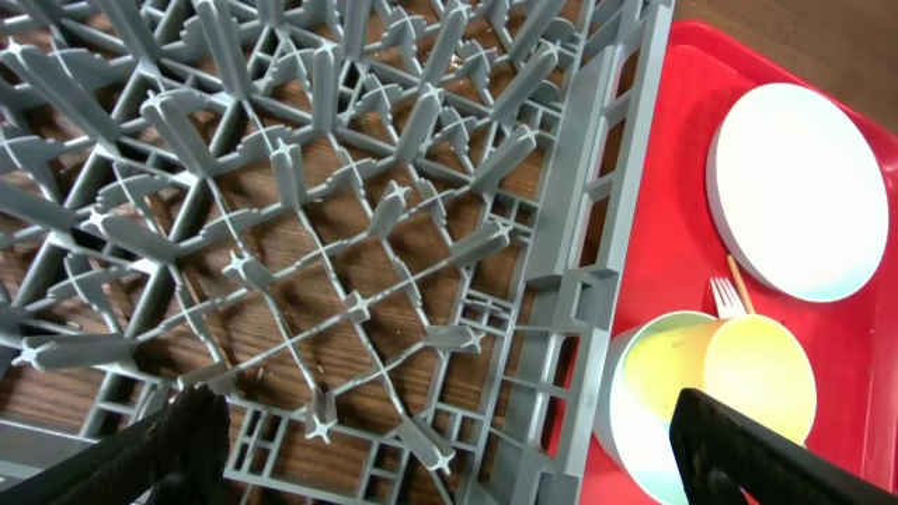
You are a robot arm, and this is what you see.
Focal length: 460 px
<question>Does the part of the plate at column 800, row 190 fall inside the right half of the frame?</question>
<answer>Yes.</answer>
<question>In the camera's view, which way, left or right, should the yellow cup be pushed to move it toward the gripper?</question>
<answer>Left.</answer>
